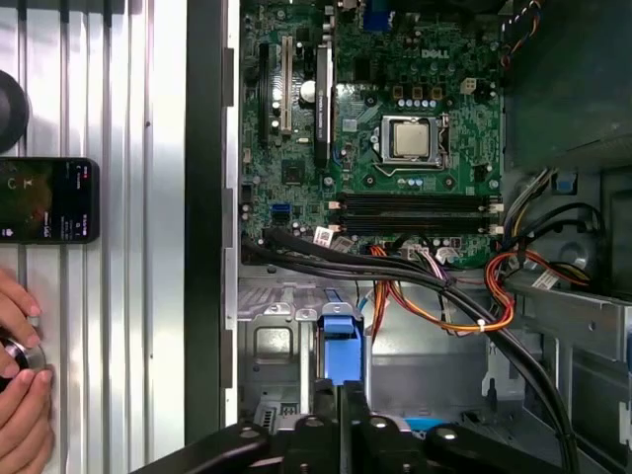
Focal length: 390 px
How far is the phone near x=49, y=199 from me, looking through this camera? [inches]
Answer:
14.1 in.
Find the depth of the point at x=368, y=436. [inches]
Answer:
4.1 in.
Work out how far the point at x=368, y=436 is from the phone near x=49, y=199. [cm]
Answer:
37.5 cm.
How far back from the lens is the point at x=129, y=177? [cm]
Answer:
37.3 cm.
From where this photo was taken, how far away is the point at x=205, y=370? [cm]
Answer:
20.3 cm.
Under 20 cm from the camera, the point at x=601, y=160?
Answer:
No.
